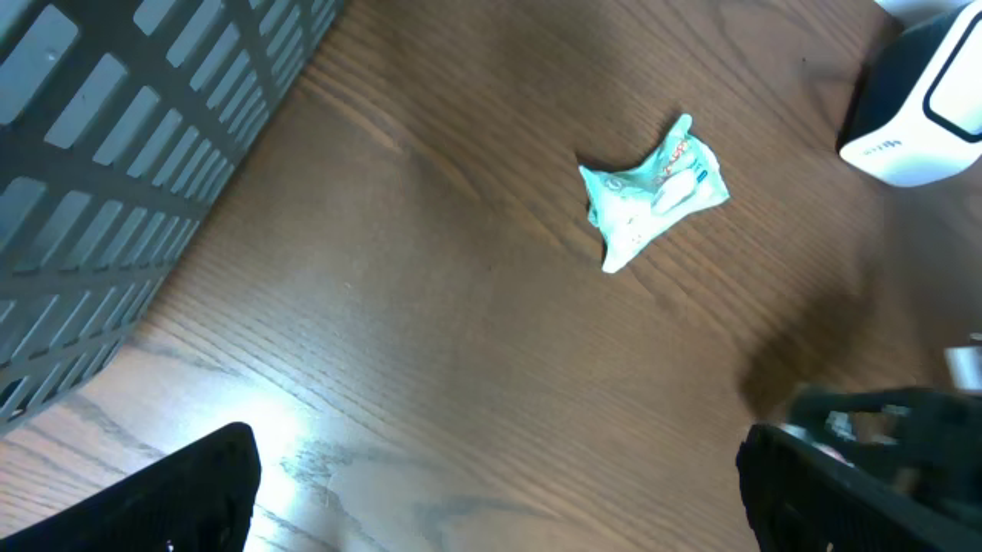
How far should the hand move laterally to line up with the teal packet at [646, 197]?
right by 111 millimeters
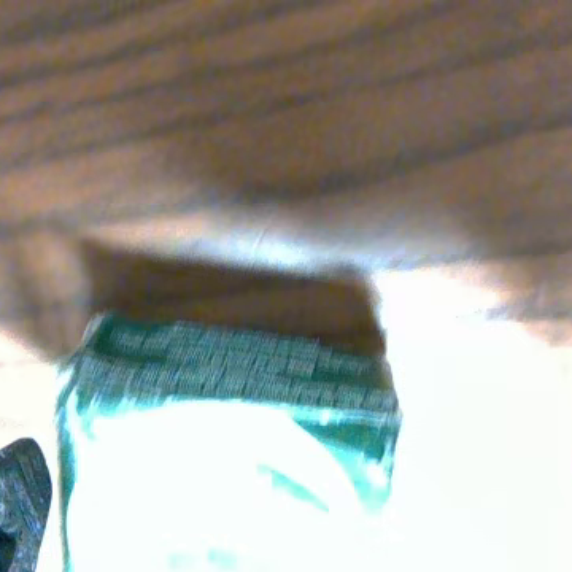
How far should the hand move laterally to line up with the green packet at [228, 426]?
left by 12 millimeters
